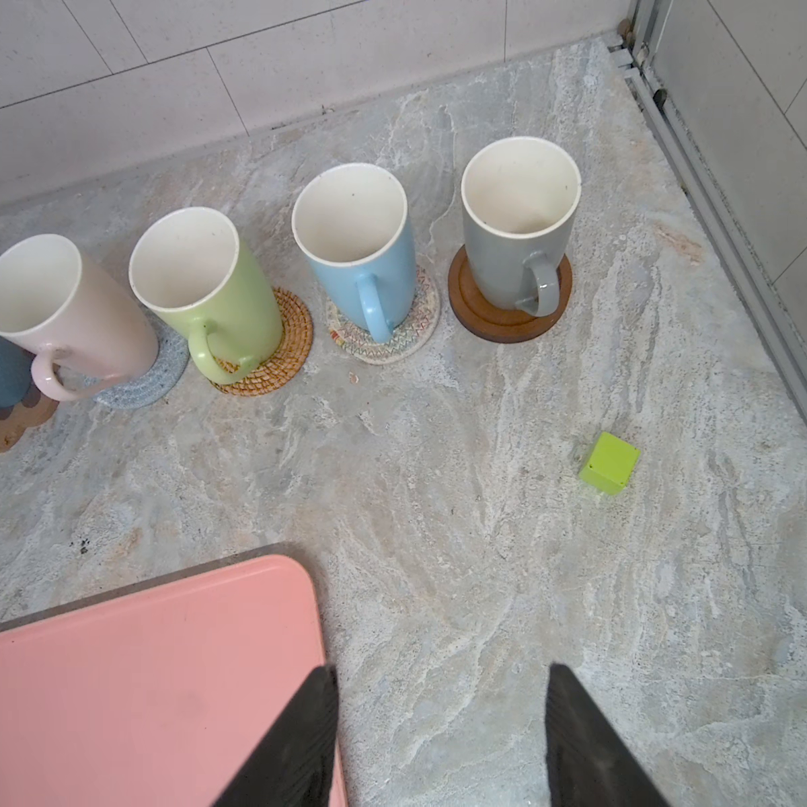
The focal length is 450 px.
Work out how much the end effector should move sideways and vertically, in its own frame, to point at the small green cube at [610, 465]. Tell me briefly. You'd move 12.5 cm to the right and 8.1 cm down.
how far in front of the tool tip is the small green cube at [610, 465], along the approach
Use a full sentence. Along the tool axis, the small green cube at [610, 465] sits beyond the tool tip by 21.9 cm.
